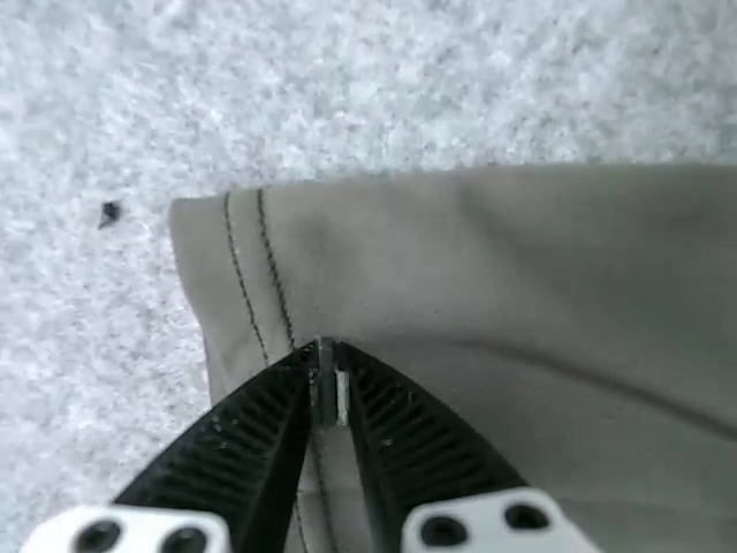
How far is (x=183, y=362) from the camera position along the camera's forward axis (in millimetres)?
125

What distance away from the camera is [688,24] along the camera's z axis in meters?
0.10

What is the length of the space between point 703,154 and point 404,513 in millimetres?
93

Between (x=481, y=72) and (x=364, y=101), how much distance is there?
2.5 centimetres

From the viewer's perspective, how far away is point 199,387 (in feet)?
0.41

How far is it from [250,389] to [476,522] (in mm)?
51

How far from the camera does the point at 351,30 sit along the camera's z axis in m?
0.11

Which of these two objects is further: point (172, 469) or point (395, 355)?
point (395, 355)

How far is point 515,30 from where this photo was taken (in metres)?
0.10

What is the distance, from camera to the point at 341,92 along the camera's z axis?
0.11m

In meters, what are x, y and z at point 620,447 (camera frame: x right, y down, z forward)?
(0.059, 0.039, 0.117)

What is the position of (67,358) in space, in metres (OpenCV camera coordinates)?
(-0.069, 0.021, 0.126)

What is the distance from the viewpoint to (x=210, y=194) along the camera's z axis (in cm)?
11.6

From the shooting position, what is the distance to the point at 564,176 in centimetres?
10.8

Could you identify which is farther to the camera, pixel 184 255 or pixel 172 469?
pixel 184 255

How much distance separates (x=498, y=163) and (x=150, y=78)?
0.07 m

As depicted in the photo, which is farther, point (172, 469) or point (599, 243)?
point (599, 243)

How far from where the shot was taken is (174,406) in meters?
0.13

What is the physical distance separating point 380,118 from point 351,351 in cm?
5.1

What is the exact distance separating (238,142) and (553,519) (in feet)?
0.30

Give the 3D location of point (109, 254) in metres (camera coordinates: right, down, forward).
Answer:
(-0.056, -0.004, 0.120)
